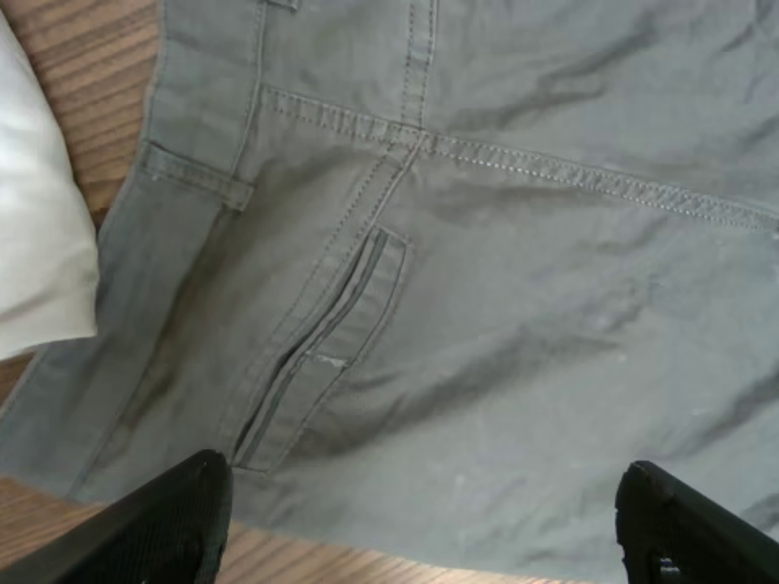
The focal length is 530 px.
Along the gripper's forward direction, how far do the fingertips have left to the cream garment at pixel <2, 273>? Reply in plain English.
It's 86 millimetres.
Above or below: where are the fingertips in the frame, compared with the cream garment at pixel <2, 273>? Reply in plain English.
In the frame, the fingertips are below the cream garment at pixel <2, 273>.
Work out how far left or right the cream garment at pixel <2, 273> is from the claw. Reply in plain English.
139 millimetres to the left, roughly.
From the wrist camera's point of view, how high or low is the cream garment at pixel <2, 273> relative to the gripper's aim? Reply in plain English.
Approximately 3 millimetres up.
